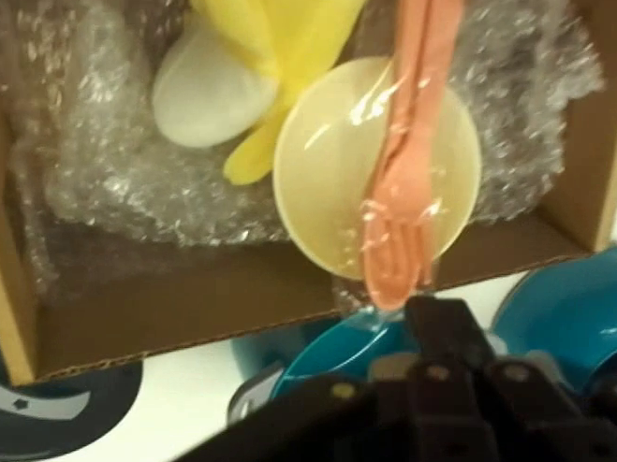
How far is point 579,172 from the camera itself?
1.027 feet

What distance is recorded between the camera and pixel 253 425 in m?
0.11

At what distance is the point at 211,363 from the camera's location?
40.2cm

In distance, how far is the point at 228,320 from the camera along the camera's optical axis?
0.945 ft

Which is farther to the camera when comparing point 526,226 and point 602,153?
point 526,226

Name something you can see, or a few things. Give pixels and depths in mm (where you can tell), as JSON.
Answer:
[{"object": "dark pan", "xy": [13, 434], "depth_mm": 343}, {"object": "cream bowl", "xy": [323, 163]}]

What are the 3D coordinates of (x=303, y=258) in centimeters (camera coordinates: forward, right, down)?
(31.6, -0.2, 1.3)

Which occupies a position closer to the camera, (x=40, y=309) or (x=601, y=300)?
(x=40, y=309)

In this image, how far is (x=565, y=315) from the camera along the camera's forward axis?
419 mm

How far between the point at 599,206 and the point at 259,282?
0.15 meters

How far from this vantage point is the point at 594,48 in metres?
0.29

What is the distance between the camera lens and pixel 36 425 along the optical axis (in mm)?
345

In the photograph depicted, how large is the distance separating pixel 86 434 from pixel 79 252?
11.0 cm

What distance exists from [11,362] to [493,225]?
22.5 centimetres

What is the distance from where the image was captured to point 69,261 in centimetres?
30.8

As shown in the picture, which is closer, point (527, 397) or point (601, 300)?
point (527, 397)

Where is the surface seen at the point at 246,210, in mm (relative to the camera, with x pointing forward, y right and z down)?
(309, -28, -9)

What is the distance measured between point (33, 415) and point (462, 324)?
0.27 metres
